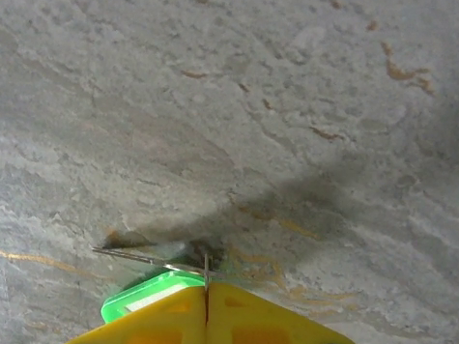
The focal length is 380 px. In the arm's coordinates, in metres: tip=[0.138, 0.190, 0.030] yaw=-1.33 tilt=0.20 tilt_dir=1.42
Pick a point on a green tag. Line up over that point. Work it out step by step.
Green tag: at (142, 296)
Going straight down, the gripper lands at: (217, 258)
Gap right in the picture: about -0.023 m
Gap up in the picture: about -0.016 m
Picture right, in the arm's axes = (cos(yaw), sin(yaw)) = (cos(-1.33), sin(-1.33)) = (0.238, -0.971)
Picture up, in the arm's axes = (-sin(yaw), cos(yaw)) = (0.971, 0.238)
Move = gap right * picture right + gap up * picture up = -0.023 * (0.238, -0.971) + (-0.016) * (0.971, 0.238) = (-0.021, 0.019) m
New position = tip + move = (0.138, 0.190) + (-0.021, 0.019) = (0.117, 0.209) m
Length of the move = sqrt((-0.021)^2 + 0.019^2) = 0.028 m
Lined up already (within 0.02 m)? 0.028 >= 0.02, so no
